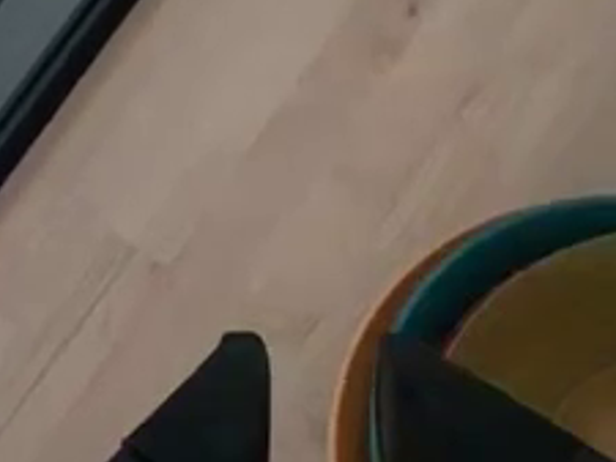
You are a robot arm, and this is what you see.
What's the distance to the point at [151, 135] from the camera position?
~49.5 centimeters
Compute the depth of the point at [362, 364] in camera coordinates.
~29.1 centimeters
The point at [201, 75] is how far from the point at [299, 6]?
~6.8 centimeters
